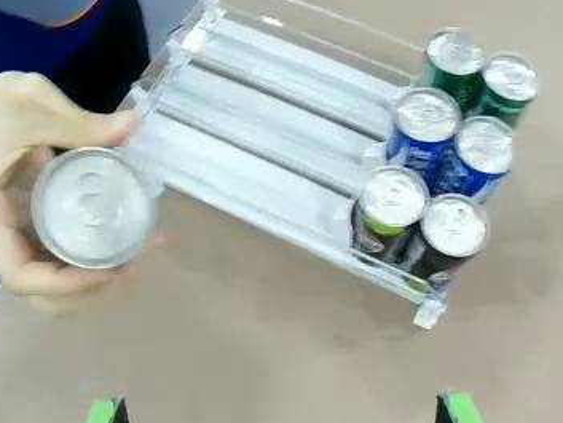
<question>Please give distance of the spot at (490, 155) from the spot at (531, 367). (Unit: centimetres) A rough figure will do.</question>
<answer>22</answer>
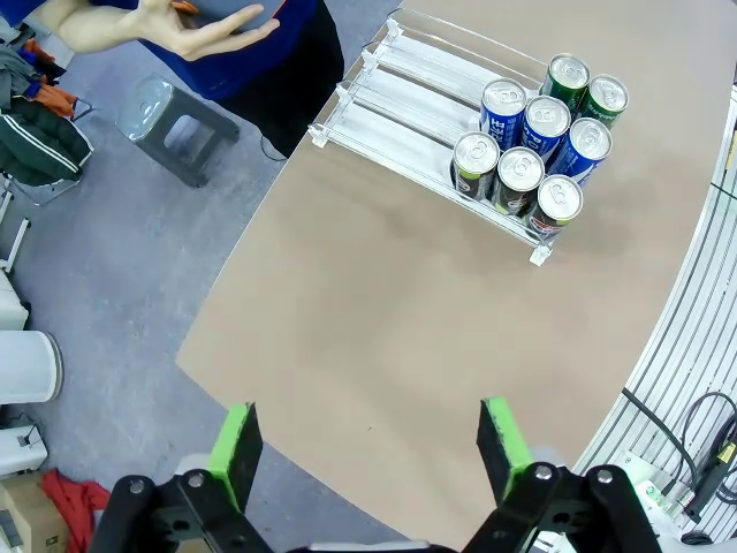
<question>Please give distance of the spot at (503, 228) from the dispenser at (397, 110). (Unit: centimetres) A rough figure will do.</question>
<answer>23</answer>
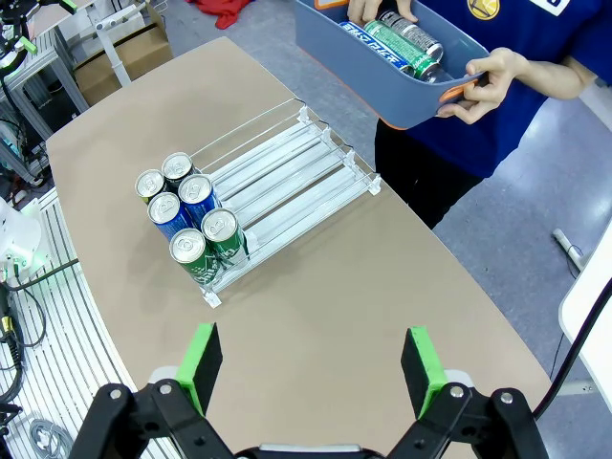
<question>Please give distance of the spot at (208, 91) from the dispenser at (286, 172). (Unit: centimetres) A rough figure will do.</question>
<answer>32</answer>
